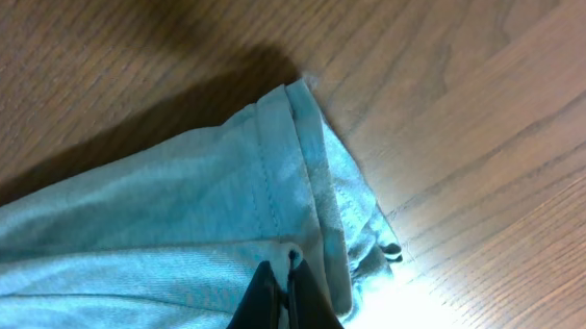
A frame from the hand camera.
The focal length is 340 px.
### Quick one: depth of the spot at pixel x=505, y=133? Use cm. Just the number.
18.2

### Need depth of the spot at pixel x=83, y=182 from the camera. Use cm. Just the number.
15.3

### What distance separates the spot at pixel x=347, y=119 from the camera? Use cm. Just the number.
16.6

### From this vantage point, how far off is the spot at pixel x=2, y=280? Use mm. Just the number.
158

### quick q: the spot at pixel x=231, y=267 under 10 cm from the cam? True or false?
false

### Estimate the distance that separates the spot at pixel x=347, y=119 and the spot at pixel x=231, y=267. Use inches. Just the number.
3.6

